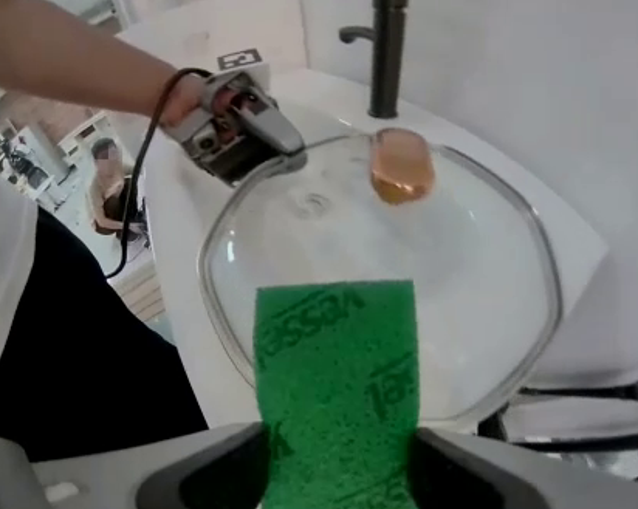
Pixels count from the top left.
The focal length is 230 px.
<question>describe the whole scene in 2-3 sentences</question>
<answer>A wrist-camera view shows black gripper fingers holding a green sponge with dark lettering, near a round glass lid with a copper-toned knob. A person's arm on the left works another gripper that holds the lid's rim, next to a dark faucet on a white surface. In the background at left, another person is seated with their face blurred.</answer>
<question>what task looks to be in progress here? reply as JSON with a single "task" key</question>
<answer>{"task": "cleaning a glass lid with a sponge"}</answer>
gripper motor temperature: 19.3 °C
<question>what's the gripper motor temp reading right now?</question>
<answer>The gripper motor temperature reads 19.3 °C.</answer>
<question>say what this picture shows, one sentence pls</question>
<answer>A gripper holds a green sponge in front of a clear glass lid with a copper-coloured knob, while a second hand-held gripper grips the lid's rim over a white surface by a dark faucet.</answer>
<question>Ranking the green scouring sponge seen at <336, 410> and point <231, 362> by distance from the camera, which comes out farther? Use a full sentence.</question>
<answer>Of the green scouring sponge seen at <336, 410> and point <231, 362>, the more remote from the camera is point <231, 362>.</answer>
